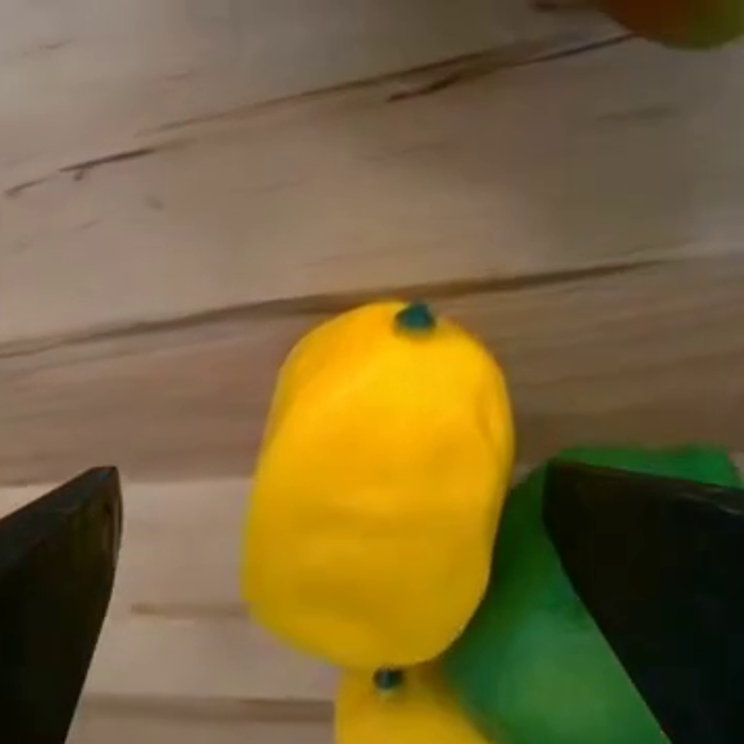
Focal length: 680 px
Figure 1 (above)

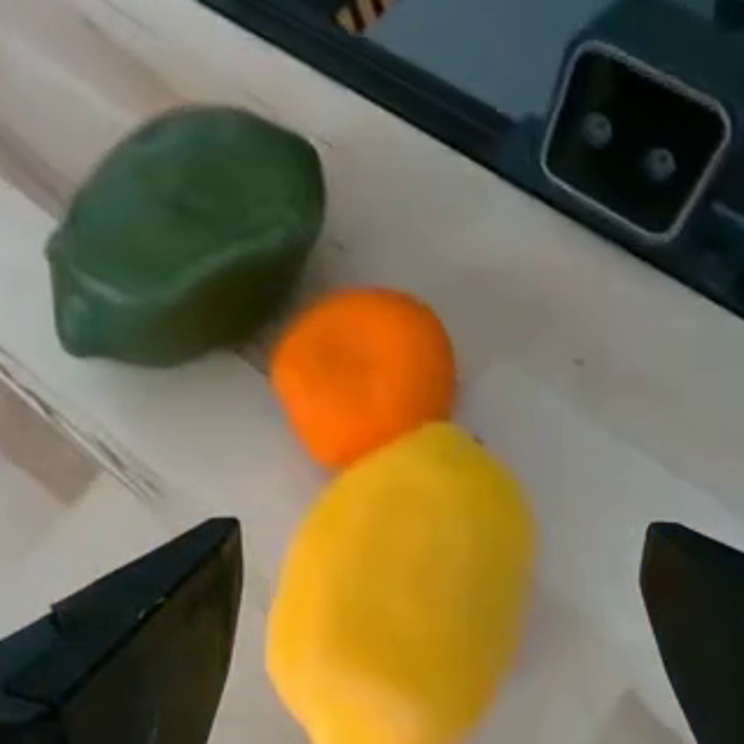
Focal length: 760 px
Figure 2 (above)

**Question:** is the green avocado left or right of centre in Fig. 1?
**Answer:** Right.

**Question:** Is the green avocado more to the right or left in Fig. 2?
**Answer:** Left.

